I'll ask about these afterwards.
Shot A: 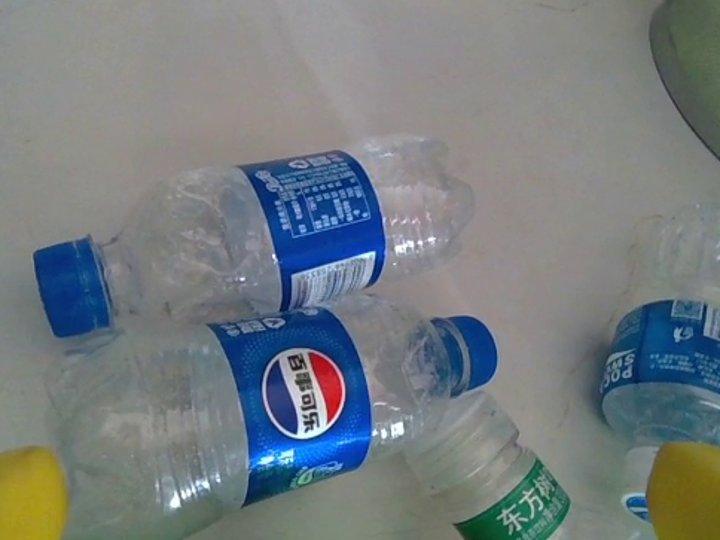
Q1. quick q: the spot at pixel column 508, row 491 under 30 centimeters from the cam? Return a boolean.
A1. true

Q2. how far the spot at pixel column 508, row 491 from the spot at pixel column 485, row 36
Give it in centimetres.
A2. about 28.5 centimeters

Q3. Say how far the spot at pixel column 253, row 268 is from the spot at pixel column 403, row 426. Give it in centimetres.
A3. about 7.1 centimeters

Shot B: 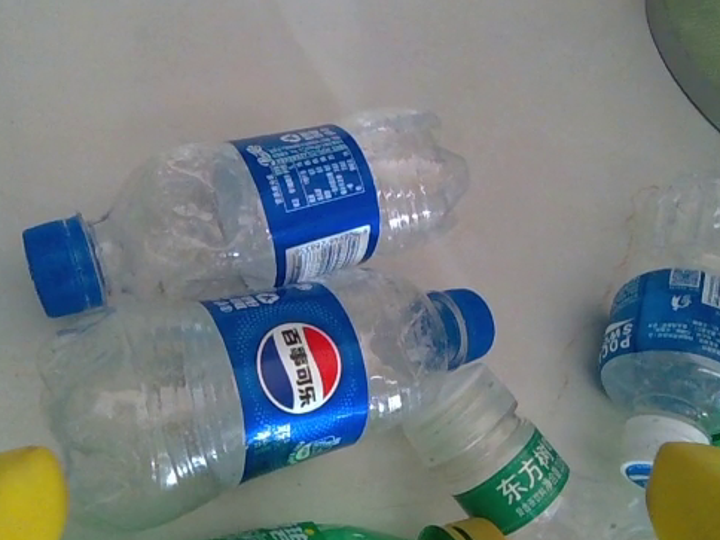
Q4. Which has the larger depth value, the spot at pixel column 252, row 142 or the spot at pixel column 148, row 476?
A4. the spot at pixel column 252, row 142

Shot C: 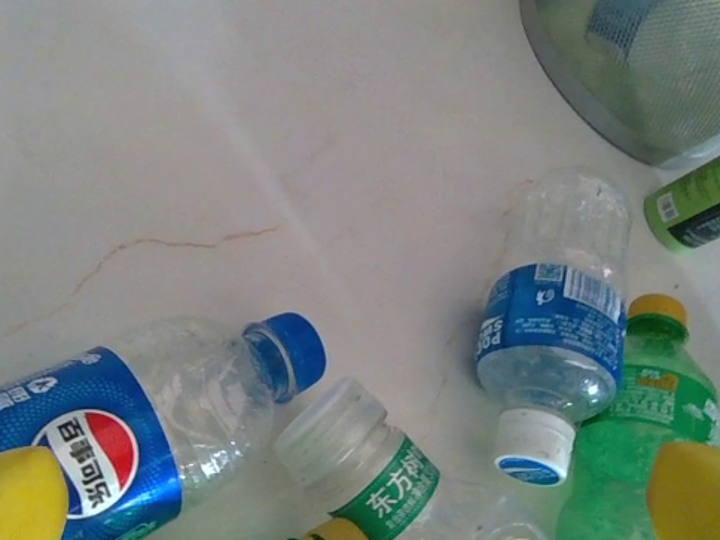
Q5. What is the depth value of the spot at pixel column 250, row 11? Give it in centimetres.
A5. about 31.8 centimeters

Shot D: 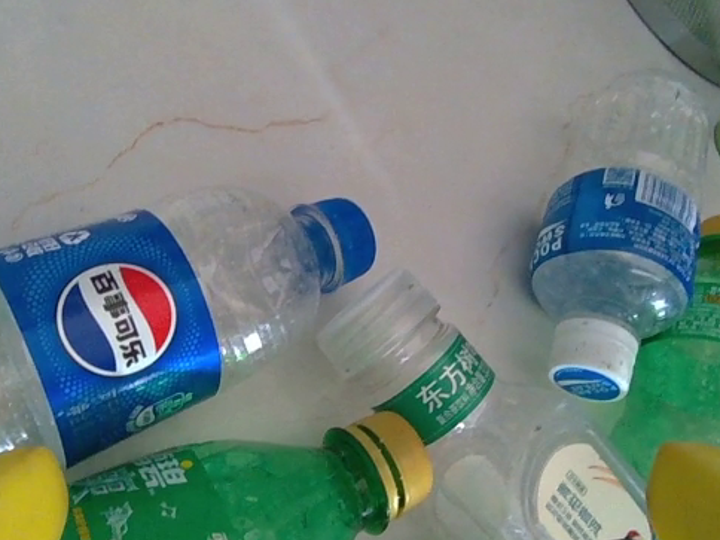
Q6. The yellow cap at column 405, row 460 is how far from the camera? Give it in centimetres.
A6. about 17.0 centimeters

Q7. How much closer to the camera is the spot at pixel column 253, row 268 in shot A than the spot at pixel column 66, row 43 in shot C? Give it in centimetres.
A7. 6.3 centimeters

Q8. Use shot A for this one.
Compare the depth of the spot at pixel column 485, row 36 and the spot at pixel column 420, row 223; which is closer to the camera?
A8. the spot at pixel column 420, row 223

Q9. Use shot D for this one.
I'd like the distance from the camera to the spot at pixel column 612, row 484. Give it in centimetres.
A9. about 18.2 centimeters

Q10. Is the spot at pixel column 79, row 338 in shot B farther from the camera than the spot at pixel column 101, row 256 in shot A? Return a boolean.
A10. false

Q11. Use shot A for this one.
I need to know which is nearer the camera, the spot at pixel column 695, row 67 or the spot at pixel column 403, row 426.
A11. the spot at pixel column 403, row 426

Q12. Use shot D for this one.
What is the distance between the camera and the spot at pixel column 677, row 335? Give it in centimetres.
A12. about 25.0 centimeters

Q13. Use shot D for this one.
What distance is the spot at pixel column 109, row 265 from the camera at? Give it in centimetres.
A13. about 13.8 centimeters

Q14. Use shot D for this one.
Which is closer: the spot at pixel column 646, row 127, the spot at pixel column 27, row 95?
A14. the spot at pixel column 27, row 95

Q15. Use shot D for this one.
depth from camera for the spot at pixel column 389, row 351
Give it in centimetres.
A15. about 18.2 centimeters

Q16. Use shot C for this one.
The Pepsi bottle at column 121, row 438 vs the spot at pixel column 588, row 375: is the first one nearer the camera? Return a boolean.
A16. true

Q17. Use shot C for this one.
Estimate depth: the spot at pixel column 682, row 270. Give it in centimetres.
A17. about 42.2 centimeters

